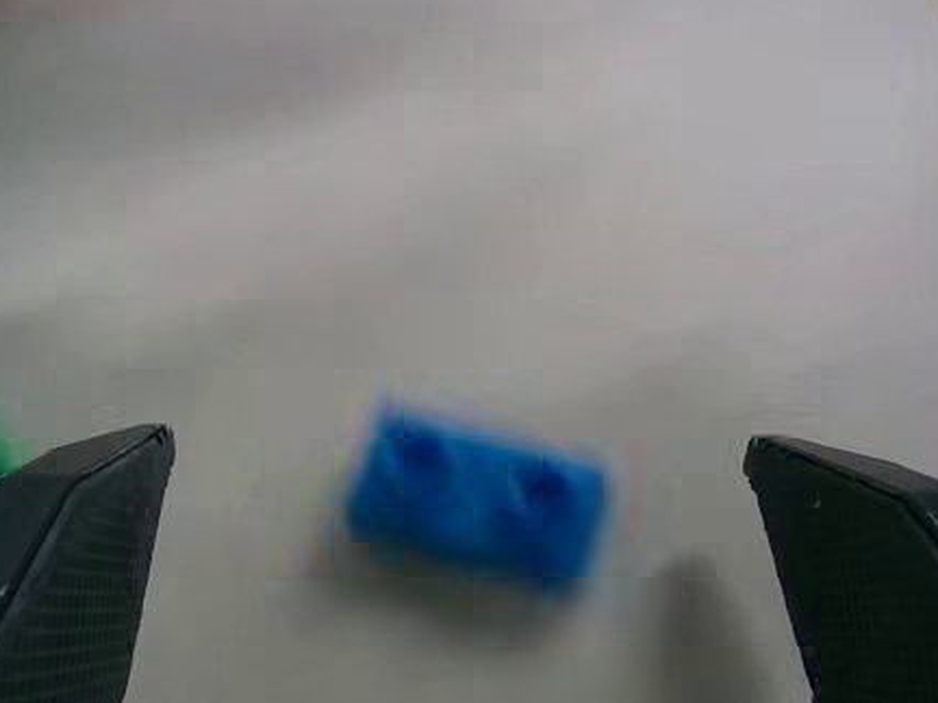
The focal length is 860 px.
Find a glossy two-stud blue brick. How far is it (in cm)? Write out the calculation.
Location: (493, 502)
Endpoints: (364, 469), (597, 535)
Size in pixels = sqrt((597 - 364)**2 + (535 - 469)**2) = 242 px
True size ~ 3.2 cm
Depth = focal length * true size / size in pixels = 860 * 3.2 / 242 = 11.4 cm
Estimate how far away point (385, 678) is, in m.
0.110
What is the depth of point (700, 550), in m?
0.115
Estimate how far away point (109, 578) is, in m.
0.079
